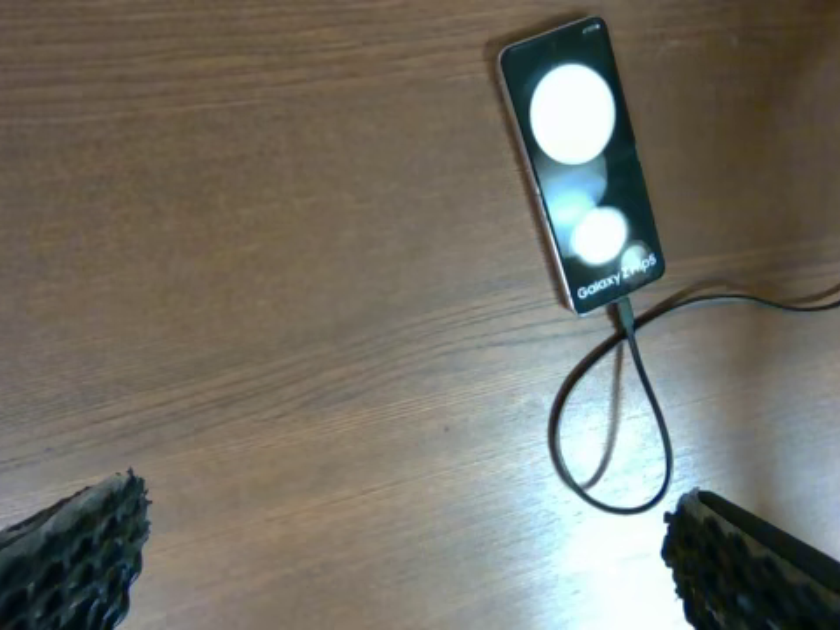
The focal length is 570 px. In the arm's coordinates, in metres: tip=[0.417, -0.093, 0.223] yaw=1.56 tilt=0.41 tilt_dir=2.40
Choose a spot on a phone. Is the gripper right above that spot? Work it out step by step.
Phone: at (560, 77)
Where the gripper would land: (302, 312)
Error right in the picture ≈ 0.146 m
Error up in the picture ≈ 0.133 m
Picture right, in the arm's axes = (cos(yaw), sin(yaw)) = (cos(1.56), sin(1.56)) = (0.011, 1.000)
Picture up, in the arm's axes = (-sin(yaw), cos(yaw)) = (-1.000, 0.011)
Move = error right × picture right + error up × picture up = 0.146 × (0.011, 1.000) + 0.133 × (-1.000, 0.011) = (-0.131, 0.147) m
Target = tip + move = (0.417, -0.093) + (-0.131, 0.147) = (0.286, 0.054) m
Length of the move = √((-0.131)² + 0.147²) = 0.197 m
Lined up (within 0.02 m)? 0.197 ≥ 0.02, so no
